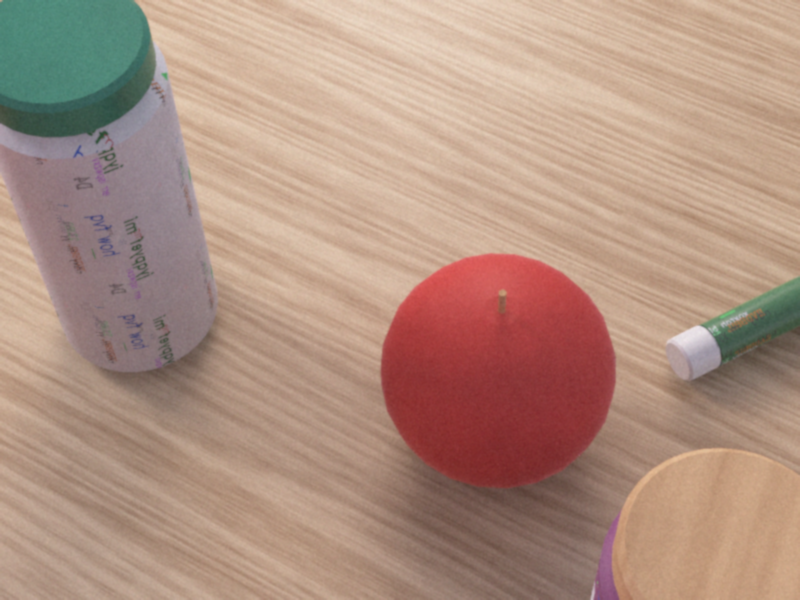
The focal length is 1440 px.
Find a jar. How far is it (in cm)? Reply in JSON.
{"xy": [103, 180], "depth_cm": 44.7}
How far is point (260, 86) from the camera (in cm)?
62.5
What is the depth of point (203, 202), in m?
0.590
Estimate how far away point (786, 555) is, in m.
0.357
